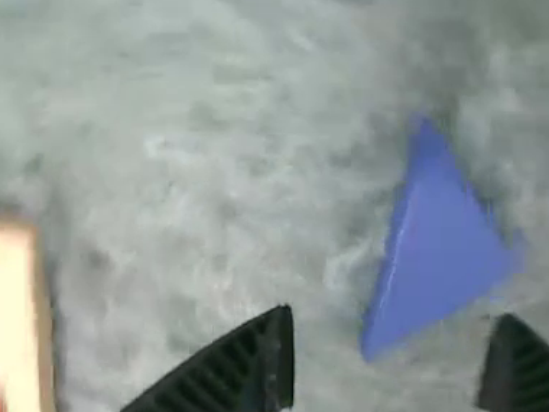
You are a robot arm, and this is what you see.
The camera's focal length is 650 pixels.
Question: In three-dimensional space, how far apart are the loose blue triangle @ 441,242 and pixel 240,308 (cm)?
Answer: 5.8 cm

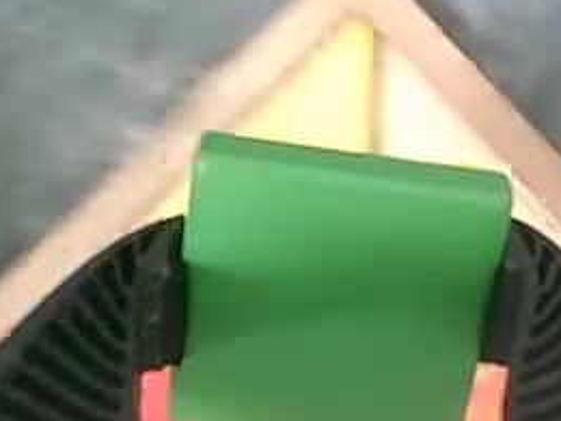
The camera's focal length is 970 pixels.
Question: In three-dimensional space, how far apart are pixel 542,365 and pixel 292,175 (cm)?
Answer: 4.0 cm

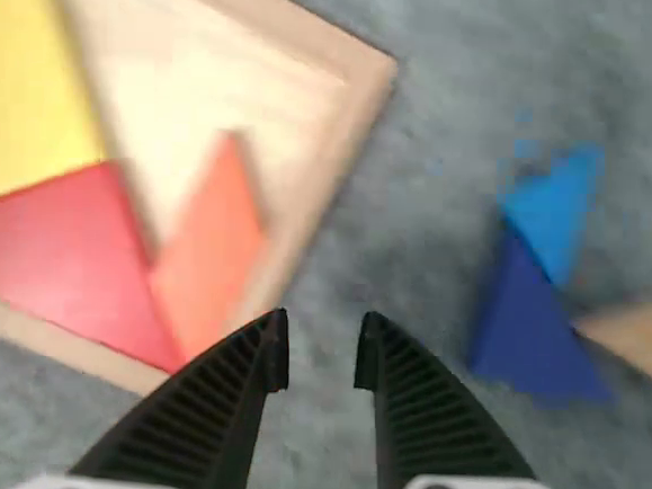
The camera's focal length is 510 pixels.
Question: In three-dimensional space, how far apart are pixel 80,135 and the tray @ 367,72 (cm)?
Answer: 8.4 cm

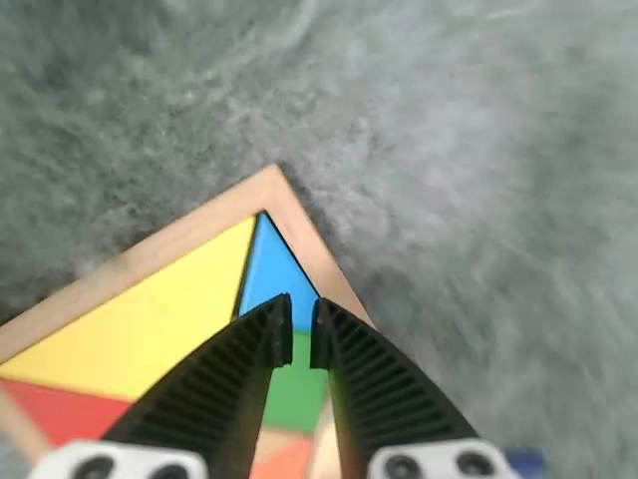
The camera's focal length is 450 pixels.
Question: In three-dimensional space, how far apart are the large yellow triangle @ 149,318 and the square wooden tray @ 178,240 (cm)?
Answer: 2.7 cm

